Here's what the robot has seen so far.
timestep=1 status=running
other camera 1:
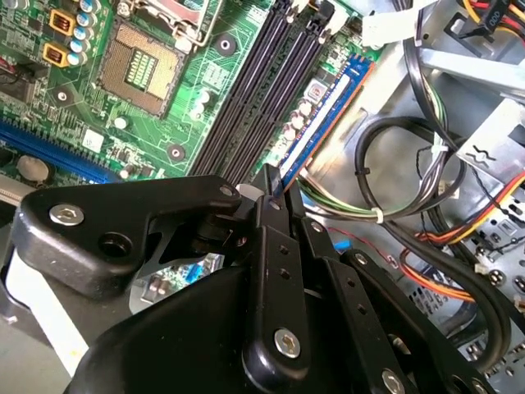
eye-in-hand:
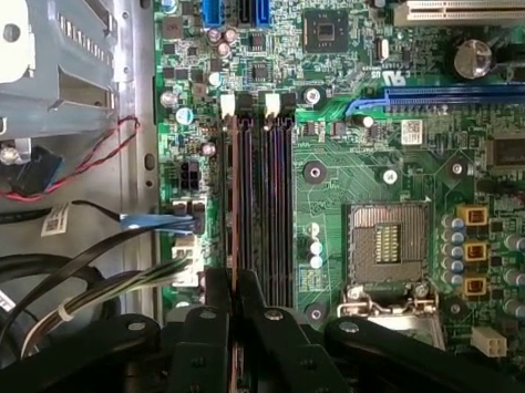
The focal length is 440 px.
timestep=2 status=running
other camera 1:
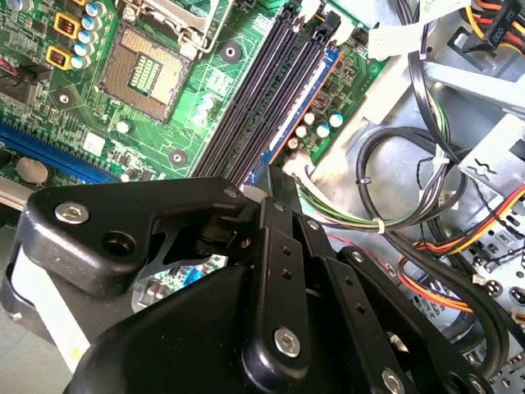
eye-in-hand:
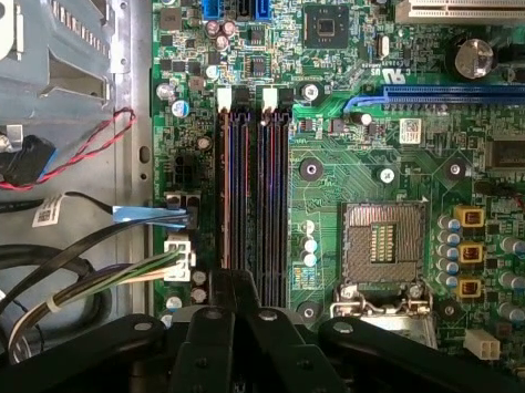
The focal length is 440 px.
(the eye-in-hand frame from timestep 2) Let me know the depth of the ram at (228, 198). The ram at (228, 198) sits about 21.2 centimeters away.
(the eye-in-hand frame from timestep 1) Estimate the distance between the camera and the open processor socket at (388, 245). That's 22.8 centimeters.
